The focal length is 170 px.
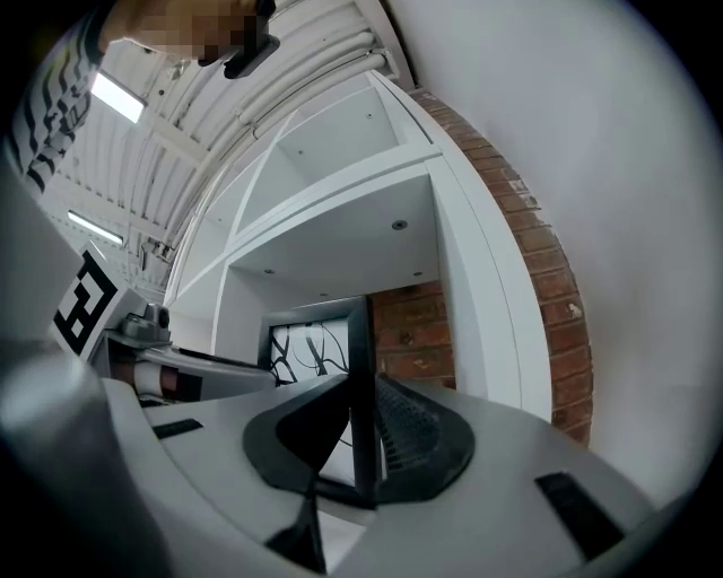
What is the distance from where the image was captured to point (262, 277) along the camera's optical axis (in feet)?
0.78

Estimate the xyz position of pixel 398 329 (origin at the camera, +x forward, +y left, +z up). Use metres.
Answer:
(0.380, -0.083, -0.094)

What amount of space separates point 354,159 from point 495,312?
468 mm

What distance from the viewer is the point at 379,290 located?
13.03 inches

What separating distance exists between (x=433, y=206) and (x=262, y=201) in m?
0.29

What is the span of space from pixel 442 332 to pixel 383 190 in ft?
1.04

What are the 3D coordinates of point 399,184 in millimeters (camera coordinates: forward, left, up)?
(112, -27, 76)

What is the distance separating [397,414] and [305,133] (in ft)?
1.64

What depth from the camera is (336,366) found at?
120mm

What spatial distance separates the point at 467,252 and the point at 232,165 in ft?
3.20

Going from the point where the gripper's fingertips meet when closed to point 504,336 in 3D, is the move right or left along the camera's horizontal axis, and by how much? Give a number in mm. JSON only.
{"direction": "right", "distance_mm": 69}

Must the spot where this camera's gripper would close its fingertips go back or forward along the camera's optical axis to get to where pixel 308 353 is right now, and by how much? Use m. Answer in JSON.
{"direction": "forward", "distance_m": 0.023}

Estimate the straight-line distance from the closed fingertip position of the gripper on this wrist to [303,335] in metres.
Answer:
0.05

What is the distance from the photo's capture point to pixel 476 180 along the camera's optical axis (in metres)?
0.08

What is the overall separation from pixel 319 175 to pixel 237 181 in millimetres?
243

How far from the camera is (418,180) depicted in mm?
108

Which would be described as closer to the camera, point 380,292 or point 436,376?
point 436,376

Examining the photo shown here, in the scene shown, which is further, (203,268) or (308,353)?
(203,268)

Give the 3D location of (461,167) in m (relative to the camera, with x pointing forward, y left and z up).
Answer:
(0.090, -0.066, 0.080)

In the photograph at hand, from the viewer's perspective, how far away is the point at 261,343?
14.5 centimetres

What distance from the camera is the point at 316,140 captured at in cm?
32.0

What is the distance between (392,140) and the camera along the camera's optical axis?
12.89 inches

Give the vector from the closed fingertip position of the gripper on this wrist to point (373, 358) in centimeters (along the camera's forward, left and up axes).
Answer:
(0.8, -1.5, 0.4)

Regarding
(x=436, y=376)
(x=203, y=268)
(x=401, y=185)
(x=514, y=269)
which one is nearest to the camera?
(x=514, y=269)

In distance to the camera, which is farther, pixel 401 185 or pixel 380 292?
pixel 380 292

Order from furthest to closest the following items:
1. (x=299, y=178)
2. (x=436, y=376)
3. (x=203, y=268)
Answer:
(x=203, y=268), (x=299, y=178), (x=436, y=376)

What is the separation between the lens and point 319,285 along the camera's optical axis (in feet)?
0.94
